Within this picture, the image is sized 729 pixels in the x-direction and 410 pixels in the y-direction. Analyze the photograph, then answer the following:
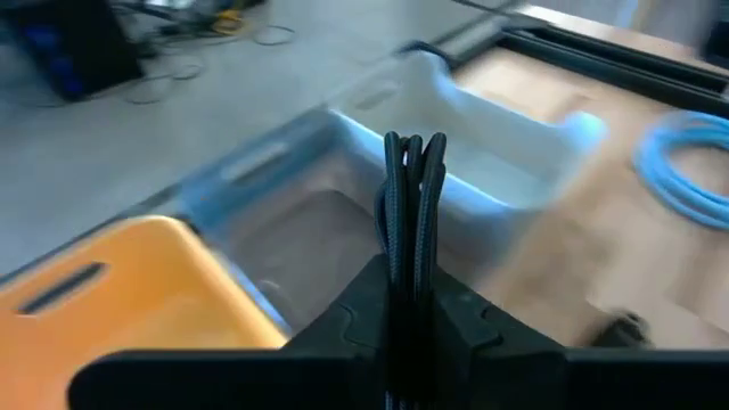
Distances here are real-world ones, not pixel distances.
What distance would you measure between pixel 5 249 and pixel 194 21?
83.46 inches

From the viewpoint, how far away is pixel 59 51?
204.5cm

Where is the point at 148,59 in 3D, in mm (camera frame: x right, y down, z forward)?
(-1509, -1028, 2517)

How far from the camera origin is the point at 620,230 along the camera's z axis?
0.319 metres

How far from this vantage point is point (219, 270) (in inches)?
8.76

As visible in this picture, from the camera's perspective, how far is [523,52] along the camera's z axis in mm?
536

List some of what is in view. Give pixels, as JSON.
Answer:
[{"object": "bundled black cable", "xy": [411, 194]}]

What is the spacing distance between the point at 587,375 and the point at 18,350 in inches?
11.17

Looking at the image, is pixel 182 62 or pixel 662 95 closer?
pixel 662 95

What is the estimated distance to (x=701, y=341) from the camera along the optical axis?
253 mm

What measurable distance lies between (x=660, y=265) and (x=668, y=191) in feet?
0.305

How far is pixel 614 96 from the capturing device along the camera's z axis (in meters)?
0.456

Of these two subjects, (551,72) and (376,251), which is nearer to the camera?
(376,251)

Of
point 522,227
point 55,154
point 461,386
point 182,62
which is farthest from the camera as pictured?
point 182,62

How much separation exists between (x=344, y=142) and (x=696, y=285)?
0.303 meters

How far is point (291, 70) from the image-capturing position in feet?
7.801

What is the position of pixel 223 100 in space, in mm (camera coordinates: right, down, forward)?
(-847, -638, 2164)

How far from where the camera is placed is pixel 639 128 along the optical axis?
412mm
